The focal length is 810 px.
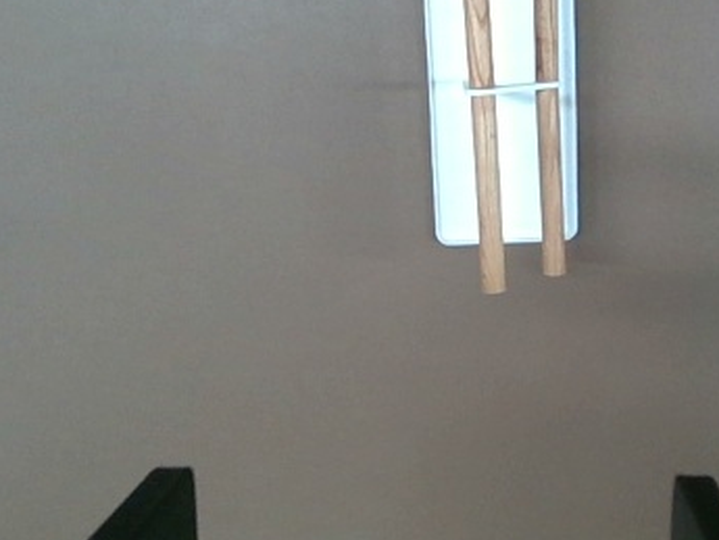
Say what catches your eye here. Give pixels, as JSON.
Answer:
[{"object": "white tray", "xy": [505, 155]}]

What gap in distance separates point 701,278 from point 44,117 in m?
0.51

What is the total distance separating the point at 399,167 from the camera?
603mm

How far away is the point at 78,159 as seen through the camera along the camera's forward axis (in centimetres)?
63.5

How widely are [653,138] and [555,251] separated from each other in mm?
132

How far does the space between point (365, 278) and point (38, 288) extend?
0.829 feet

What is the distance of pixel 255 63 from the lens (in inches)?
23.51

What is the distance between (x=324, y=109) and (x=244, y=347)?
197 millimetres

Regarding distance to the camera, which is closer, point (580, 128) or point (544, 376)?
point (580, 128)

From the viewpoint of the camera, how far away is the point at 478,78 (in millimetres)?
455

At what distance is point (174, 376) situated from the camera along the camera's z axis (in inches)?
26.48

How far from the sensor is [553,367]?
2.062 ft

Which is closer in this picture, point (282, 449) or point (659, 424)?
point (659, 424)

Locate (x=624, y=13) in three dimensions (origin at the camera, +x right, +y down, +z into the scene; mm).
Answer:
(189, -184, 549)

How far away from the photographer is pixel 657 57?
554 millimetres

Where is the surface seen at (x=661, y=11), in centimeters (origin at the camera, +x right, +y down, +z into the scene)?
(21.6, -18.6, 54.5)

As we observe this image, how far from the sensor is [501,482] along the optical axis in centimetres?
66.1
